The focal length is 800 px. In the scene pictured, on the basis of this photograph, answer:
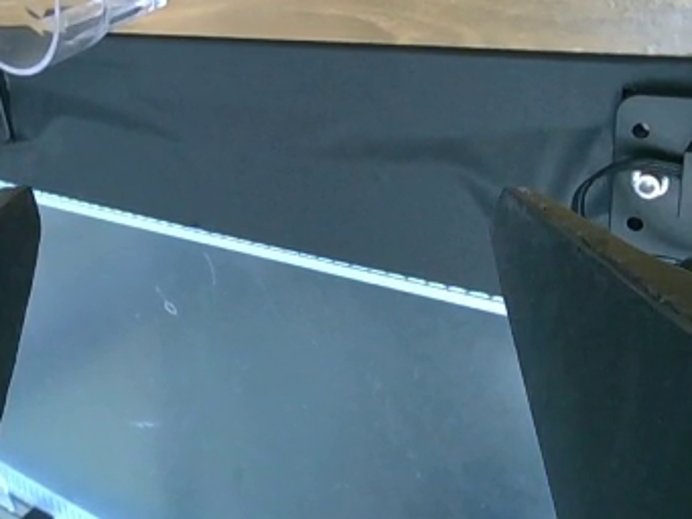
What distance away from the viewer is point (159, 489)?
66.2 centimetres

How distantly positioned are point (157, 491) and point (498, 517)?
318 mm

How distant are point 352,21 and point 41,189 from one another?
0.312 meters

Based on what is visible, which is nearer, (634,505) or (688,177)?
(634,505)

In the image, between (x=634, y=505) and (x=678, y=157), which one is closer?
(x=634, y=505)

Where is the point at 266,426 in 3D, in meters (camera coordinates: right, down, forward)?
(-0.052, 0.109, 0.544)

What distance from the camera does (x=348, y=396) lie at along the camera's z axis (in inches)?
19.12

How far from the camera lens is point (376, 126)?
1.288 ft

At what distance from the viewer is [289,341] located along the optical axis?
493 millimetres

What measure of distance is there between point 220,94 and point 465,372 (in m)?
0.203

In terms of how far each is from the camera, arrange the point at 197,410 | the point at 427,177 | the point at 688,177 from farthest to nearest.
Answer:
the point at 197,410 → the point at 427,177 → the point at 688,177

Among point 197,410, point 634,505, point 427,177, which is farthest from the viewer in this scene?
point 197,410

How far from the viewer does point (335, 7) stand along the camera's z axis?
380 mm

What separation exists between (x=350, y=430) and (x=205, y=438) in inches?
5.66

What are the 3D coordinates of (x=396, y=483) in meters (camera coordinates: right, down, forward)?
(0.031, 0.131, 0.496)

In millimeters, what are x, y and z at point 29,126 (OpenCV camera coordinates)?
(-231, -100, 555)

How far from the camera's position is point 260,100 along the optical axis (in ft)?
1.399

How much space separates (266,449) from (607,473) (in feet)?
1.535

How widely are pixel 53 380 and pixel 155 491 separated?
131 mm

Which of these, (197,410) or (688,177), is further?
(197,410)

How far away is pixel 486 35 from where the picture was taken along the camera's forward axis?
1.137ft

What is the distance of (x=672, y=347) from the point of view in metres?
0.087

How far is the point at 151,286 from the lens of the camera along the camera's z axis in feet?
1.805
